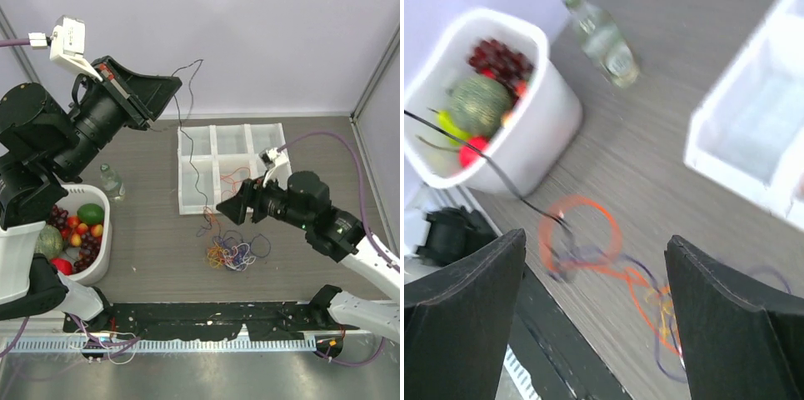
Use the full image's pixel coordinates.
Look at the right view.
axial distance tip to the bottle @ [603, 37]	40.2 centimetres.
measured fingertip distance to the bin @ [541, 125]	38.0 centimetres.
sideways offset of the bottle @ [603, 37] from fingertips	0.6 centimetres to the right.
